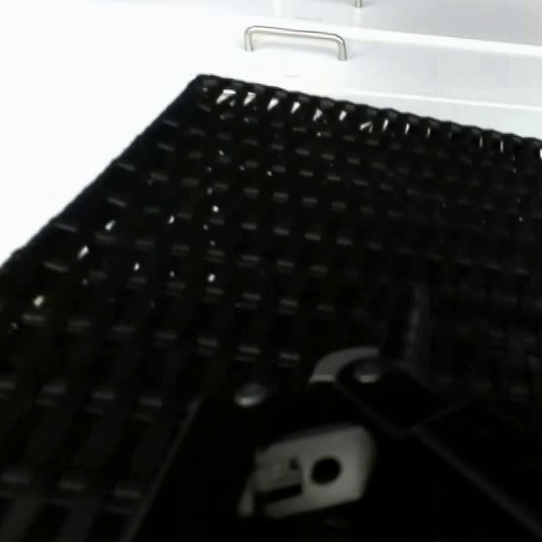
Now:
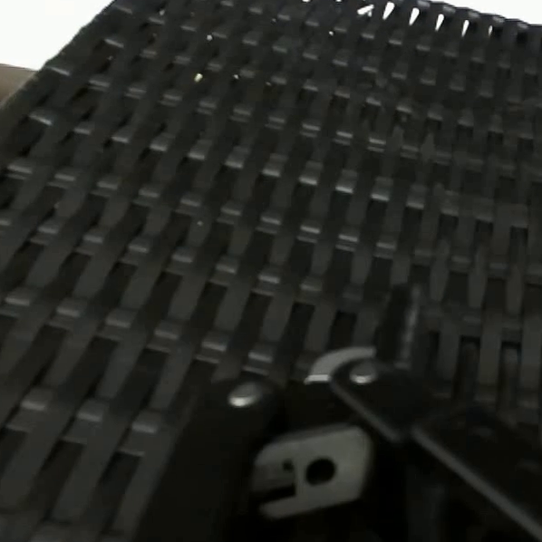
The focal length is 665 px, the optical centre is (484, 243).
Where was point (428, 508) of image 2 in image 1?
on the gripper
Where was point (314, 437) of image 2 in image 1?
on the gripper
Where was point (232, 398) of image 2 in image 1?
on the gripper
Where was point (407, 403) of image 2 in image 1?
on the gripper
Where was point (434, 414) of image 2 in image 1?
on the gripper
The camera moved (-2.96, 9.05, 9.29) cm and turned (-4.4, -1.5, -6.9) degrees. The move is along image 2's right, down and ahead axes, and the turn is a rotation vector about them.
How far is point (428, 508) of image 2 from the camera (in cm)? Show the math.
Match in image 1: it moves with the camera, so can't triangulate
Estimated depth ~ 9.7 cm
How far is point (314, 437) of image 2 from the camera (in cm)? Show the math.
Match in image 1: it moves with the camera, so can't triangulate
Estimated depth ~ 11.0 cm
